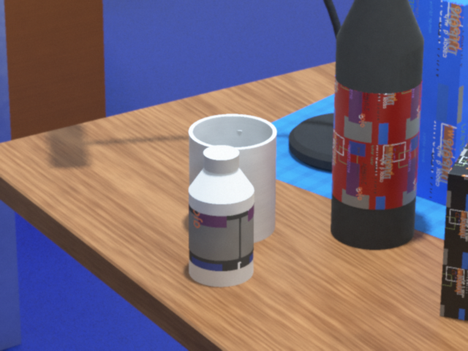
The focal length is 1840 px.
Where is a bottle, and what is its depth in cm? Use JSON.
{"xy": [221, 221], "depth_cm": 154.3}
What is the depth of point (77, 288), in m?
3.51
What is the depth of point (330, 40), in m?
4.74
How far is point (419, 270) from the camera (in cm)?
159.7
